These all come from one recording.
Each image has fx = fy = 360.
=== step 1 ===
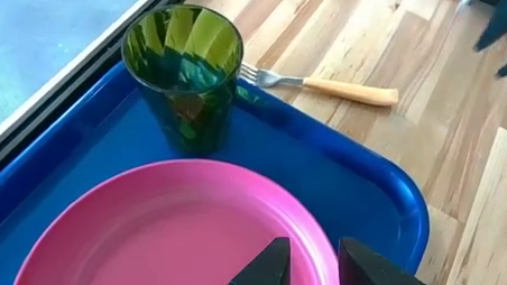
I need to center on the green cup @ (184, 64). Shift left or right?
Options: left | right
left
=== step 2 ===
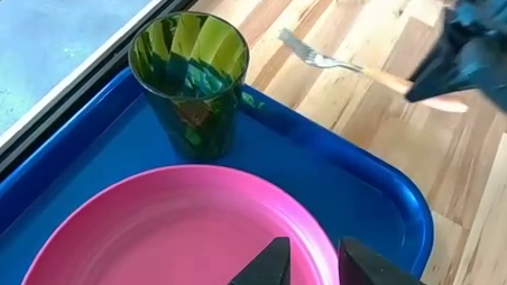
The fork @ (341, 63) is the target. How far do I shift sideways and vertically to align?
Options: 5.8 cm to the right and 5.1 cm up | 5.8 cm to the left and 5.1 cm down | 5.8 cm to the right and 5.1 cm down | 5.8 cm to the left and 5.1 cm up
5.8 cm to the right and 5.1 cm up
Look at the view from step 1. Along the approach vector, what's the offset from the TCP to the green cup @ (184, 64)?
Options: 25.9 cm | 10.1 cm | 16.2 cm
25.9 cm
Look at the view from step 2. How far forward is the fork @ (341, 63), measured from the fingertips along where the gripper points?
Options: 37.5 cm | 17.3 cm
37.5 cm
